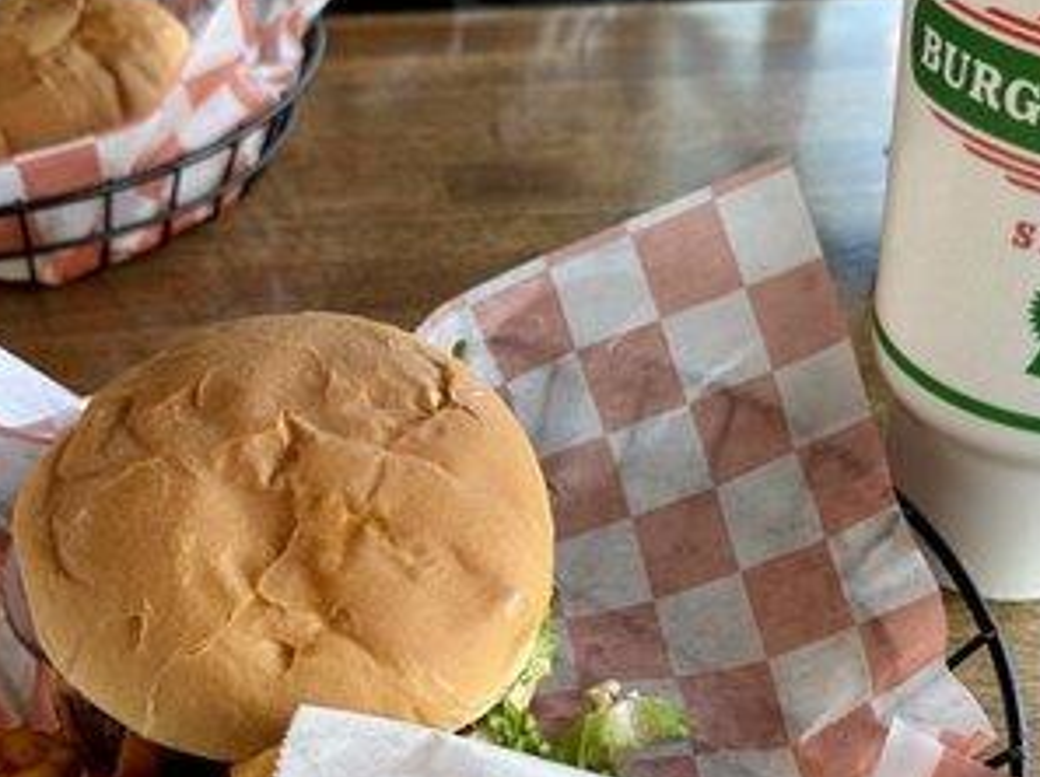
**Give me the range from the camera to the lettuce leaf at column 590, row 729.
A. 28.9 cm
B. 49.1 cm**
B

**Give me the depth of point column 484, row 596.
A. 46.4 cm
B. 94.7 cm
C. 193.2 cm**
A

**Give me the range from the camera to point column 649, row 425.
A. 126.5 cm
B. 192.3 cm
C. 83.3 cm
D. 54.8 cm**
D

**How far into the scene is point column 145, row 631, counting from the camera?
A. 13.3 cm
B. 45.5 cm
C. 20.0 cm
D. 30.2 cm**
B

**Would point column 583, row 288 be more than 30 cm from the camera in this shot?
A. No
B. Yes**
B

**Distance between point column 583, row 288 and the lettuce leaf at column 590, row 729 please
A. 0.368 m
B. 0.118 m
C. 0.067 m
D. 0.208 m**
B

